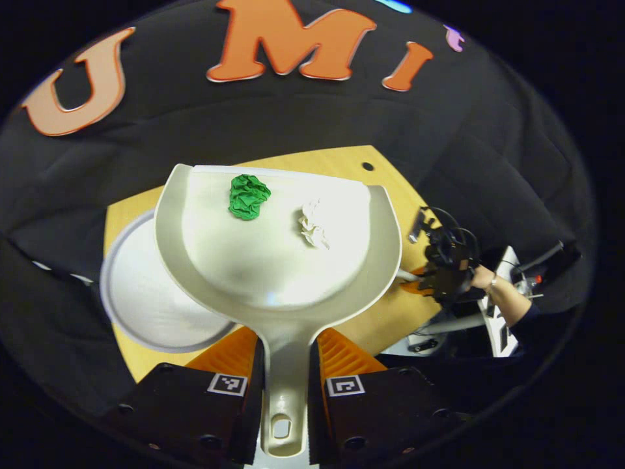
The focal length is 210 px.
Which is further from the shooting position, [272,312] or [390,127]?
[390,127]

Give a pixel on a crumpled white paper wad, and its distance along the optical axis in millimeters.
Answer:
(314, 223), 170 millimeters

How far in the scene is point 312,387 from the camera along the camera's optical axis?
66 millimetres

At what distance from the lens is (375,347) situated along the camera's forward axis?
17.68 inches

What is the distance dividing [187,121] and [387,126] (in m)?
0.68

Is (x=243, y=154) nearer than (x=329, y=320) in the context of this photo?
No

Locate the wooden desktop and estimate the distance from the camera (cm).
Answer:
(381, 312), 50.5 cm

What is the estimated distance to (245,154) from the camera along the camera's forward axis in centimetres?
52.2

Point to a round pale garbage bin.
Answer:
[146,299]

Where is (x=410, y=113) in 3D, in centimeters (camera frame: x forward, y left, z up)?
(58.7, -38.3, 50.1)

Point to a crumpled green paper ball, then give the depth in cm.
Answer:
(249,195), 16.0 cm

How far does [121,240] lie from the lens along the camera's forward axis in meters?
0.28

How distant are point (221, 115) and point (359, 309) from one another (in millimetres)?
464

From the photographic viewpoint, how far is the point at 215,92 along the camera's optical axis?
0.28m

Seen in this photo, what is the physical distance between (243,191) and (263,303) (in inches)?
3.92

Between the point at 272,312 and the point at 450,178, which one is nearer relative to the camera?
the point at 272,312

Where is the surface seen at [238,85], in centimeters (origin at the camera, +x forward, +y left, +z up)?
(29.5, 13.2, 34.4)

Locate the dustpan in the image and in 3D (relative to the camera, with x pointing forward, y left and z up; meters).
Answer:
[278, 261], at (0.156, 0.026, -0.023)

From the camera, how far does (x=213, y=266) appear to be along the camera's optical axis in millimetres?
140

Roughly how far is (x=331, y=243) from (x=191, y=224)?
0.12 meters

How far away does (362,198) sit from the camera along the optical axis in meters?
0.19

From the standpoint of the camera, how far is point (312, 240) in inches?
6.52
